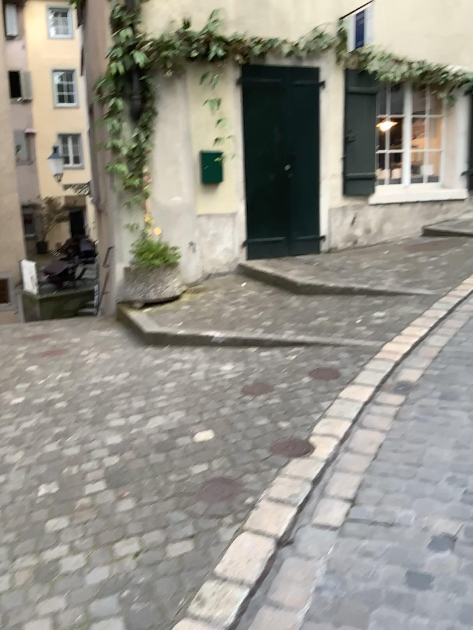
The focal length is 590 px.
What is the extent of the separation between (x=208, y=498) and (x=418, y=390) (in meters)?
1.55

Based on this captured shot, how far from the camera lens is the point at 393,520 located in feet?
7.45

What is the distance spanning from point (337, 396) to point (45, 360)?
8.51 ft

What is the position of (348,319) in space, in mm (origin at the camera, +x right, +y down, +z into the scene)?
(905, 36, 4776)

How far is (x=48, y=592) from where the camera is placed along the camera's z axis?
2.00 metres

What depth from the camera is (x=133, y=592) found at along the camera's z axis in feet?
6.42

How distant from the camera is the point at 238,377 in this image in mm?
3863

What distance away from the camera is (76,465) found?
284cm

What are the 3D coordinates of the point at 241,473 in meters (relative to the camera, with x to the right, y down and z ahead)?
(0.02, 0.70, 2.61)

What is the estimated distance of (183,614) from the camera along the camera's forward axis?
72.7 inches

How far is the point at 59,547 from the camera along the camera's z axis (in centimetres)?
222

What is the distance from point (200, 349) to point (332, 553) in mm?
2673

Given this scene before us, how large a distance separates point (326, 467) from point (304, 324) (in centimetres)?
223

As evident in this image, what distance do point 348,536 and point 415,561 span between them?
10.1 inches

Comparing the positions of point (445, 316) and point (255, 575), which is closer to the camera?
point (255, 575)

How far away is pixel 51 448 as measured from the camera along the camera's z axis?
120 inches

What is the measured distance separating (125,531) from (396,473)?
46.0 inches

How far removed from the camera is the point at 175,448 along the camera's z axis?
9.54 ft

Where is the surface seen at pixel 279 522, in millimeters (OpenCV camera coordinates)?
(165, 791, 2262)
